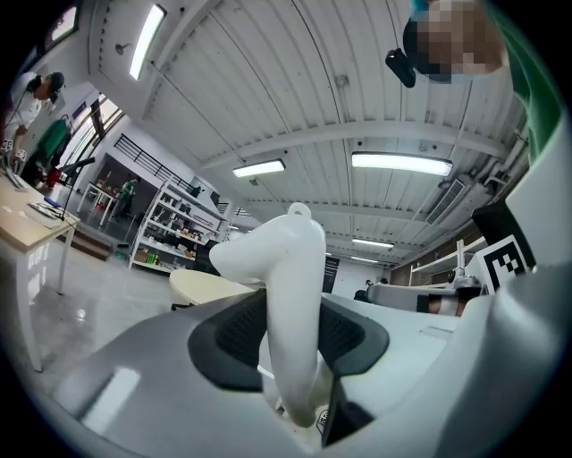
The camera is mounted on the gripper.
Quick one: the surface at (207, 113) or the surface at (186, 255), which is farther out from the camera? Answer in JSON.
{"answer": "surface at (186, 255)"}
What is the range offset of the surface at (237, 180) behind the surface at (332, 139) (feet)? Answer in JSON.
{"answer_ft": 6.2}
How much distance separates the camera from the surface at (227, 216) (feet)? Answer in JSON.
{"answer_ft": 13.1}
Report the depth value at the surface at (335, 165). (in feet) Answer in JSON.
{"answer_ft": 6.7}
What's the camera depth reading for the surface at (174, 186) (feet)? Answer in JSON.
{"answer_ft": 7.3}
How far off is the surface at (237, 180) from the surface at (207, 113) (feet)? Answer in JSON.
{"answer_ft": 6.5}
